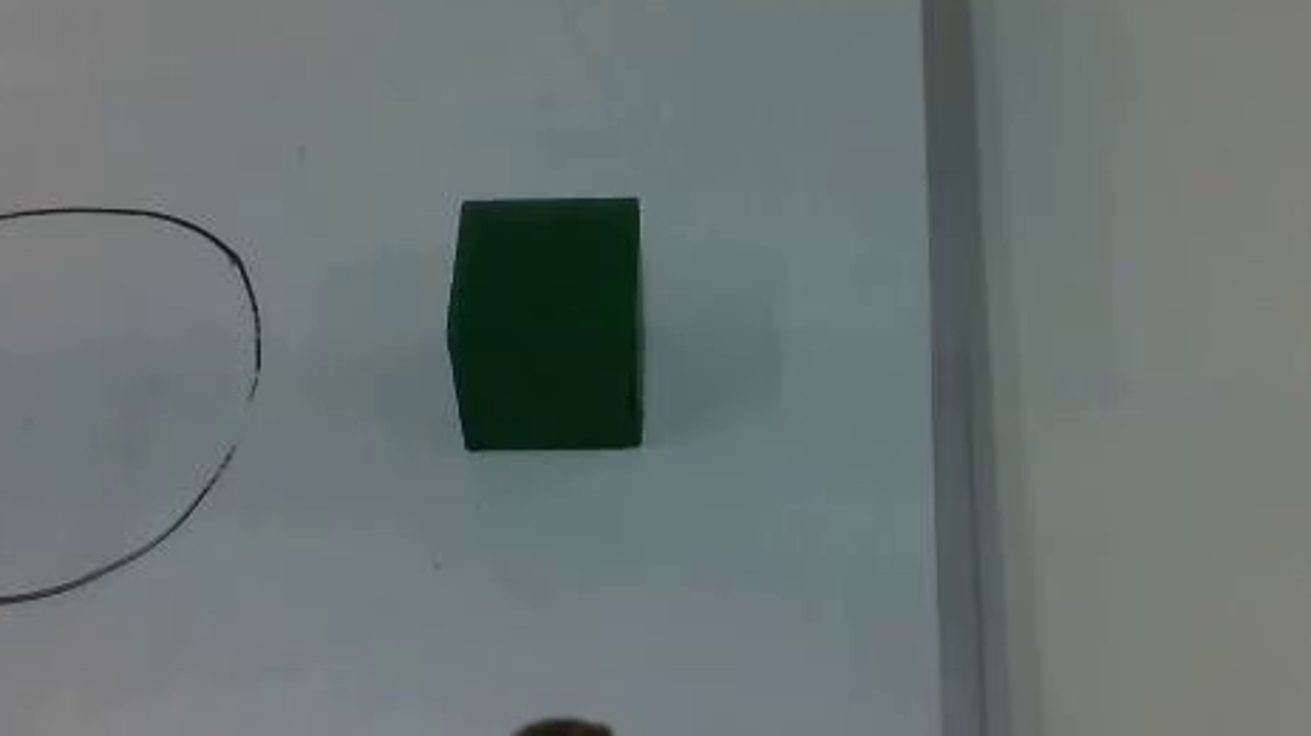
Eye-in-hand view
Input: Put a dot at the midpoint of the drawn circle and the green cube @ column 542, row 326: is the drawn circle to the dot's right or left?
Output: left
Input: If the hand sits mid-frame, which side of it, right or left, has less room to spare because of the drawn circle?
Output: left
